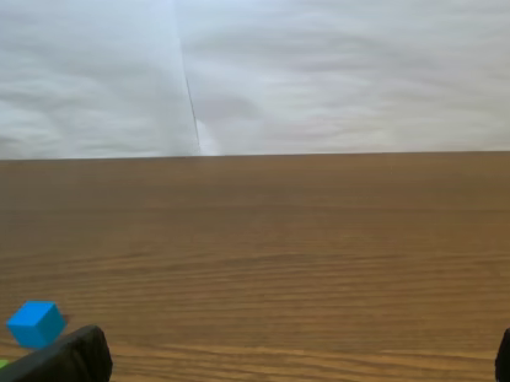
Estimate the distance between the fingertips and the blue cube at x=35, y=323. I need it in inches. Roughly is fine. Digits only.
12
